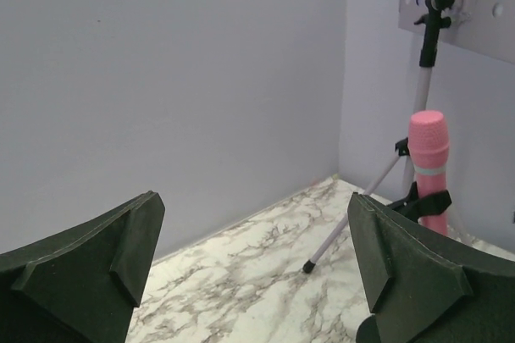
fingertip-to-pink microphone at (428, 136) lateral offset (m) = 0.19 to the right
depth at the pink microphone at (428, 136) (m) = 0.37
